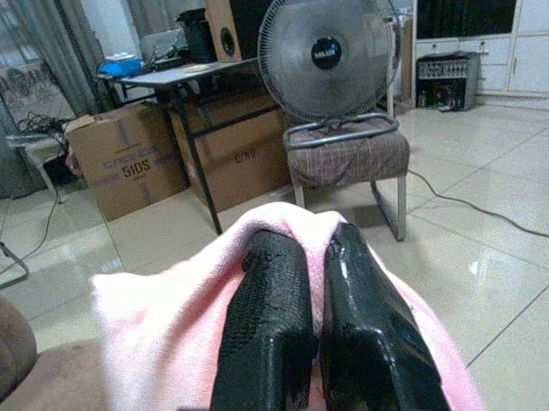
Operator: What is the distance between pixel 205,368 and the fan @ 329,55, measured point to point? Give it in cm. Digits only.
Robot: 114.9
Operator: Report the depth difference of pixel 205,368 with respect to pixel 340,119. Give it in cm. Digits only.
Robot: -128.2
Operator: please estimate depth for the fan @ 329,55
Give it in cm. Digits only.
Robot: 109.6
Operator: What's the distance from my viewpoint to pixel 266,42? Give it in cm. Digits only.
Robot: 114.5
